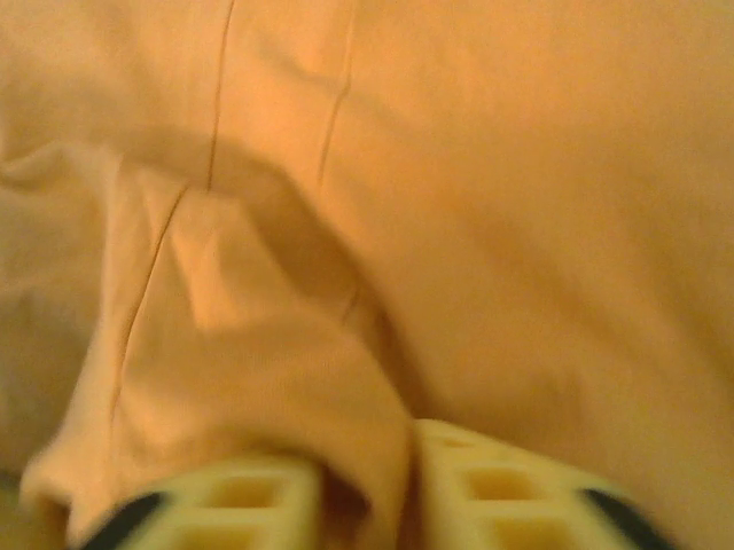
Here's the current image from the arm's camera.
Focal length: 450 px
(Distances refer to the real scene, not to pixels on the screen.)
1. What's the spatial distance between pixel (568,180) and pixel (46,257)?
About 18.1 cm
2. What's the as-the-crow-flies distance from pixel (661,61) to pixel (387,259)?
About 9.6 cm
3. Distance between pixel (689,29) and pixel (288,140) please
About 12.3 cm
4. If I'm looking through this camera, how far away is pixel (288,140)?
About 15.3 cm
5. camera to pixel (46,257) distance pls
About 16.3 cm
